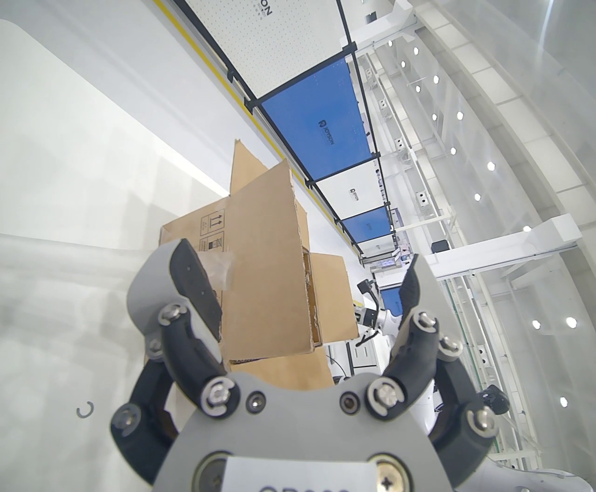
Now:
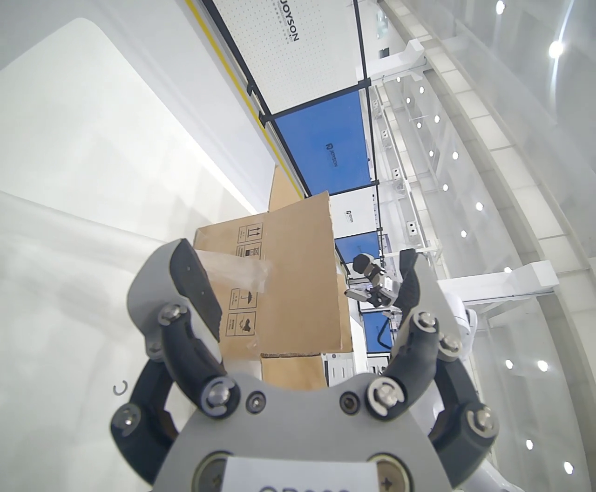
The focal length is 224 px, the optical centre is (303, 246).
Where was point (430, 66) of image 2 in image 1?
[422, 24]
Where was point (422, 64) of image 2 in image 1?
[413, 23]
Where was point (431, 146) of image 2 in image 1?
[434, 109]
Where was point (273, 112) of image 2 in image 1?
[258, 95]
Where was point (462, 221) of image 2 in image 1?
[475, 183]
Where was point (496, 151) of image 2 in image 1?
[502, 104]
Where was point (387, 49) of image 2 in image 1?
[374, 13]
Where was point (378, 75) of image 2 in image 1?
[367, 42]
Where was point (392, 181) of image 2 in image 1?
[396, 153]
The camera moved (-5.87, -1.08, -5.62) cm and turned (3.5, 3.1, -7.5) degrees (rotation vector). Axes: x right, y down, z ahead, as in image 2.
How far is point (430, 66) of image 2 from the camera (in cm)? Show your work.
In image 1: (422, 24)
Lens distortion: too large to triangulate
Depth ≈ 564.2 cm
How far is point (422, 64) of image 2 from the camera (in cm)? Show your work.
In image 1: (413, 23)
Lens distortion: too large to triangulate
Depth ≈ 570.4 cm
